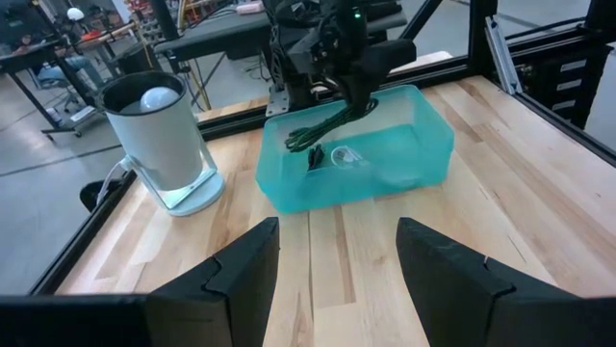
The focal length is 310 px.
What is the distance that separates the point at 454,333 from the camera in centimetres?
7.1

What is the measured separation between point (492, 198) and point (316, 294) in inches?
12.46

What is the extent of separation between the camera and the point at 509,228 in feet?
1.43

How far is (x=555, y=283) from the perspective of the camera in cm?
35.1

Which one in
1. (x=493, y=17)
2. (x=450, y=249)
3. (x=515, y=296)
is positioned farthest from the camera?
(x=493, y=17)

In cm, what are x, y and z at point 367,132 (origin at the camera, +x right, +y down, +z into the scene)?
(11.9, -9.6, 66.1)

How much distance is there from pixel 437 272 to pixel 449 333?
14 millimetres

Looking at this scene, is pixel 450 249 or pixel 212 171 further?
pixel 212 171

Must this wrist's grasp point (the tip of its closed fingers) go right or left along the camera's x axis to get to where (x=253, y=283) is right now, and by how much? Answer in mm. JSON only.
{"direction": "left", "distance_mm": 23}

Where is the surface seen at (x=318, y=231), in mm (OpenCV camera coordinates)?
(12, 88, 510)

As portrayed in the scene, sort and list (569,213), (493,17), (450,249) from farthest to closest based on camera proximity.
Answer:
(493,17) → (569,213) → (450,249)

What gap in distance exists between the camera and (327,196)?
20.61 inches

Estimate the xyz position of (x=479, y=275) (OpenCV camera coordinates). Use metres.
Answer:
(0.036, 0.021, 0.066)

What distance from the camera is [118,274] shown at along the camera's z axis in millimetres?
517

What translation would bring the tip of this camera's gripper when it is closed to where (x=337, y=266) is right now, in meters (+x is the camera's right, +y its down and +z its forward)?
(0.027, 0.106, 0.330)

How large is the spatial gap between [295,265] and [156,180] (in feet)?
0.96

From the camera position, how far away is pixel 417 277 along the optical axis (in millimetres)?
89

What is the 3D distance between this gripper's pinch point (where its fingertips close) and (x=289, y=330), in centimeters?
31.2

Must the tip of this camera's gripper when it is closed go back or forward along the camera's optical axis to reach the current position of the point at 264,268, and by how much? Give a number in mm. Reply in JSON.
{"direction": "back", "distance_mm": 28}

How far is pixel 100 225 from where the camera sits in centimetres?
66.0

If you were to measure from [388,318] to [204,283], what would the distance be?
1.145ft

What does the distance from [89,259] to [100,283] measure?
0.09 meters

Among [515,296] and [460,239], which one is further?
[460,239]

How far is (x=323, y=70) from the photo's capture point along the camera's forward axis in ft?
1.25

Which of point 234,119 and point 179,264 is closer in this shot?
point 179,264

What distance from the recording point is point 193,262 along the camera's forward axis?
50.7 centimetres

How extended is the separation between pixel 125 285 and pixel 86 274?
4.12 inches
